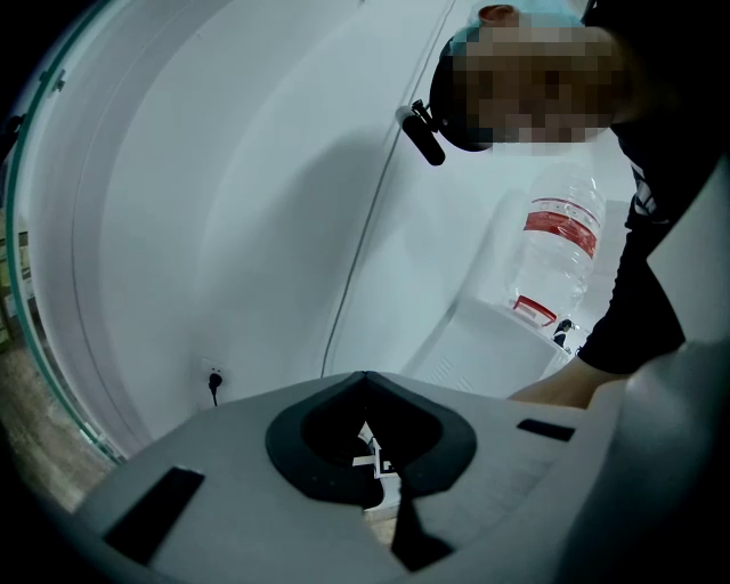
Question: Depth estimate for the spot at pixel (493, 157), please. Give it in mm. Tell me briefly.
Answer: I'd say 321 millimetres.

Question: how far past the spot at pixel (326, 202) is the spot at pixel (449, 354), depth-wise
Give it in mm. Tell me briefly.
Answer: I'd say 107 millimetres.

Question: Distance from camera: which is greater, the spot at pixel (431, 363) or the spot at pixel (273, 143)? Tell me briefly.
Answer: The spot at pixel (431, 363) is the farther one.

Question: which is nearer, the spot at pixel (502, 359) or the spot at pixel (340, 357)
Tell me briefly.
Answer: That would be the spot at pixel (502, 359).

